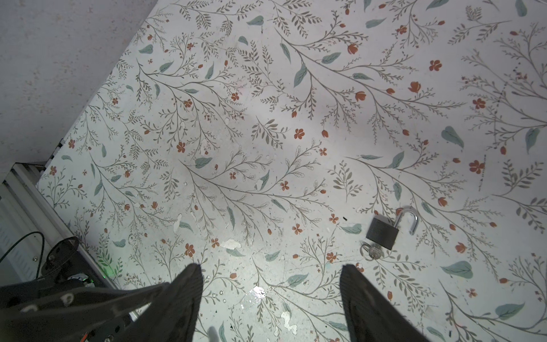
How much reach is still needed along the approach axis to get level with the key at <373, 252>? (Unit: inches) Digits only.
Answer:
4.6
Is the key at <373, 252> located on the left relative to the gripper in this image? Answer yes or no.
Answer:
no
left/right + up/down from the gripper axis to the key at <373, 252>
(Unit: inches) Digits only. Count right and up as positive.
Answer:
(5.5, -4.9)
